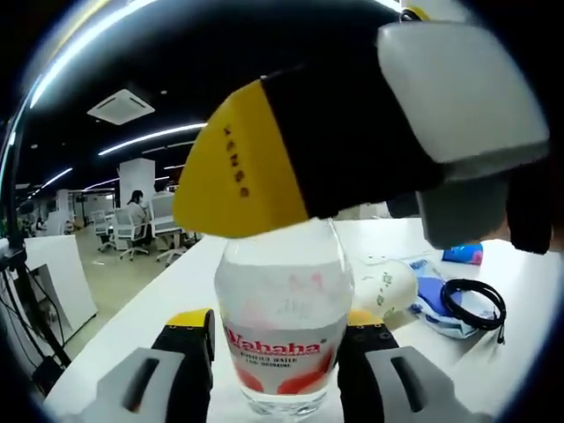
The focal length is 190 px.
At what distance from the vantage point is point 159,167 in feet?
14.224

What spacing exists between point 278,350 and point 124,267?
3.270m

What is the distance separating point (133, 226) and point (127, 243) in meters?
0.513

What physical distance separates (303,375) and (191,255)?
1.652 ft

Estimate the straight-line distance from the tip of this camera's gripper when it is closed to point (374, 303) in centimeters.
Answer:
11.9

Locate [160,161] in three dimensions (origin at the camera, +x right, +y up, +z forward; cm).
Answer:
(-343.8, 177.5, 432.7)

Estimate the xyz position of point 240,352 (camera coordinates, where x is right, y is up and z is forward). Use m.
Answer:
(-0.015, -0.049, 0.057)

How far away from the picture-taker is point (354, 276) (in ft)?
1.089

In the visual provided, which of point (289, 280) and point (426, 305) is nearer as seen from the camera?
point (289, 280)

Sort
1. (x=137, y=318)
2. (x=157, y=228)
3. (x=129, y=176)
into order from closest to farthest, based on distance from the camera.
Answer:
(x=137, y=318) → (x=157, y=228) → (x=129, y=176)

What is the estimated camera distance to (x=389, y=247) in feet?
1.604

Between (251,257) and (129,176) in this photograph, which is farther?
(129,176)

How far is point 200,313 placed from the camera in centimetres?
9.1

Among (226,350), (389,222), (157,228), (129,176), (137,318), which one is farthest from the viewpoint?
(129,176)

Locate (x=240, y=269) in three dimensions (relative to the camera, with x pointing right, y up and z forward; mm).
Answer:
(-13, -15, 59)

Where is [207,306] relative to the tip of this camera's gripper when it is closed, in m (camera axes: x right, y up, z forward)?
(-0.107, -0.074, 0.120)

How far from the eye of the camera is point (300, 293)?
0.178 ft

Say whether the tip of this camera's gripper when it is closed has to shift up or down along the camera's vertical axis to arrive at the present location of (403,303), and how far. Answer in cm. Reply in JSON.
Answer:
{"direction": "down", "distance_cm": 4.6}

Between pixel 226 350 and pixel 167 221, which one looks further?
pixel 167 221

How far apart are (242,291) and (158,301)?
0.280m

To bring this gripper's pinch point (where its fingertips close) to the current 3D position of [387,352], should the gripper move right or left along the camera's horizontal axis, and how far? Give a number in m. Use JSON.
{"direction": "right", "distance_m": 0.047}

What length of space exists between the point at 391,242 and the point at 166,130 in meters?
4.791

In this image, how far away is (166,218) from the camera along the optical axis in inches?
100.99

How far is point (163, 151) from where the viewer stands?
4305 millimetres

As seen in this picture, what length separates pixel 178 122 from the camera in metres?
3.310

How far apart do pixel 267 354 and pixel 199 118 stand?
4498 millimetres

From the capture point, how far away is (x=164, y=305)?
0.230m
